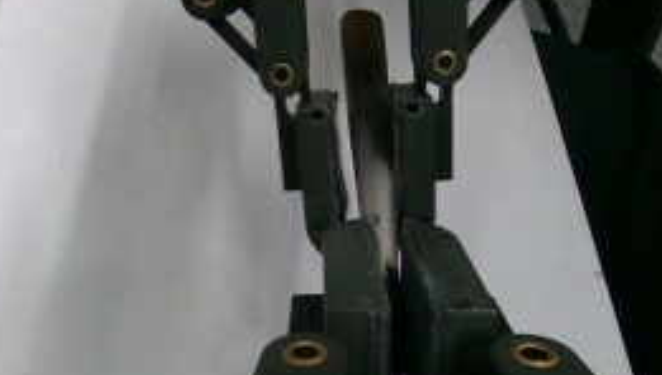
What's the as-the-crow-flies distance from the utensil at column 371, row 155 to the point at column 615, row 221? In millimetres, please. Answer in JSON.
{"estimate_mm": 182}
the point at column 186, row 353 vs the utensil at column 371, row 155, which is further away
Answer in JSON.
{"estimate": "point at column 186, row 353"}
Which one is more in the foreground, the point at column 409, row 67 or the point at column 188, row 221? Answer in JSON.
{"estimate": "point at column 188, row 221"}
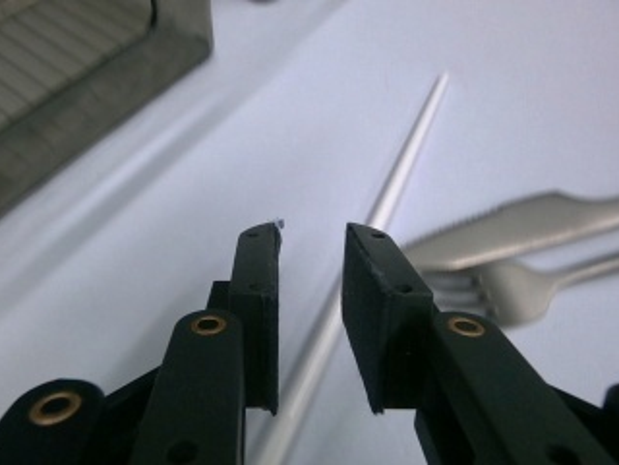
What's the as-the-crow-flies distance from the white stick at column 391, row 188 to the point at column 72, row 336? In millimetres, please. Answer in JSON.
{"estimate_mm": 131}
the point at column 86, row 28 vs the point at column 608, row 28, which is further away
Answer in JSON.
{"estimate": "point at column 608, row 28"}
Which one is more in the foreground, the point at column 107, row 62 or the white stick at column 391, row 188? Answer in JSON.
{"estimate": "point at column 107, row 62"}
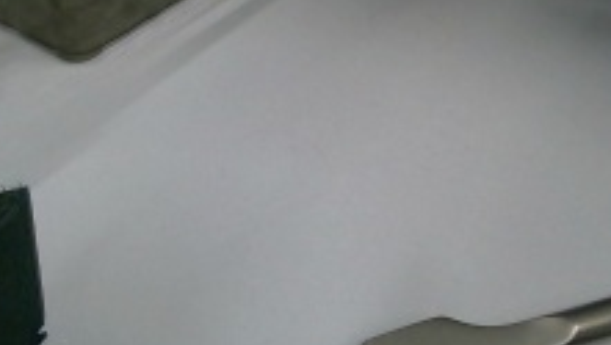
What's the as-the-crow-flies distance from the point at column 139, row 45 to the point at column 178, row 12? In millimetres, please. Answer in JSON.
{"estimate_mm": 31}
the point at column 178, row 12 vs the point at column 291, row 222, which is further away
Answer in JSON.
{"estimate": "point at column 178, row 12"}
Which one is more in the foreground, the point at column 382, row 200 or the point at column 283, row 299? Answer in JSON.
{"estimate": "point at column 283, row 299"}
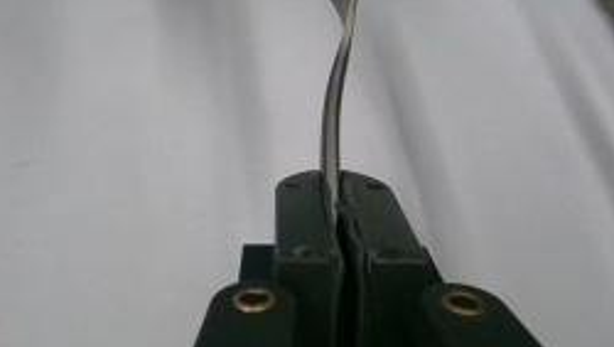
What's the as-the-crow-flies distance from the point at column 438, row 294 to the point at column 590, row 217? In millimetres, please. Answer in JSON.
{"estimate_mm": 133}
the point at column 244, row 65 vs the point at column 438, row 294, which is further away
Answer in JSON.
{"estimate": "point at column 244, row 65"}
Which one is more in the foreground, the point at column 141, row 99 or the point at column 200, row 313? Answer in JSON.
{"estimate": "point at column 200, row 313"}
